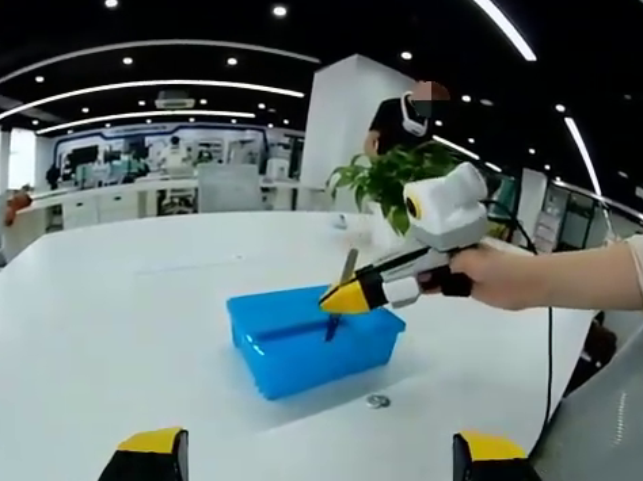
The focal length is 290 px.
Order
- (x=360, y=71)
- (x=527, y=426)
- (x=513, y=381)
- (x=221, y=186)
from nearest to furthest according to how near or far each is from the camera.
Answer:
(x=527, y=426)
(x=513, y=381)
(x=221, y=186)
(x=360, y=71)

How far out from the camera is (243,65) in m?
3.752

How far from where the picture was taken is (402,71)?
303.1cm

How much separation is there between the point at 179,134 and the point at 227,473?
533.0 cm

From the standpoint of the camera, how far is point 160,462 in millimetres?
61

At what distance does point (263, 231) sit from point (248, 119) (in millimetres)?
4612

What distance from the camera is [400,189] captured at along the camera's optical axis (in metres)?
0.716

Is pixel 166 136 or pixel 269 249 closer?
pixel 269 249

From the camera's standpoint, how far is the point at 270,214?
1.120 metres

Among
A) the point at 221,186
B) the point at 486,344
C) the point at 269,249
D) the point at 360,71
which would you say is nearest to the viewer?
the point at 486,344

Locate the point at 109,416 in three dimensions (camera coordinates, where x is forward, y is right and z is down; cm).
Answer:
(16.4, -19.1, 14.2)

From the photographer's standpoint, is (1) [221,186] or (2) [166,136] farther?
(2) [166,136]

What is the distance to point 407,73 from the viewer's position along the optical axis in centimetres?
306.5

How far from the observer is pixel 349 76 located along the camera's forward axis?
9.380 ft

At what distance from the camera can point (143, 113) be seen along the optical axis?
4.061m

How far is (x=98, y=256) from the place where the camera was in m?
0.525

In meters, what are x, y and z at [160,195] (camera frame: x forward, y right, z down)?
(3.917, -2.456, -0.794)

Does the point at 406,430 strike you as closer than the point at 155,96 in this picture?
Yes

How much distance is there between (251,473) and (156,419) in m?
0.098

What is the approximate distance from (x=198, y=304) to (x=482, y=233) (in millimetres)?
373

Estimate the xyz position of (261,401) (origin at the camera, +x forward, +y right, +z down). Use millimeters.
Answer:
(225, -56, 143)

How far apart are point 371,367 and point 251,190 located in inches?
68.69

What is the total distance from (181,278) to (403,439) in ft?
1.413
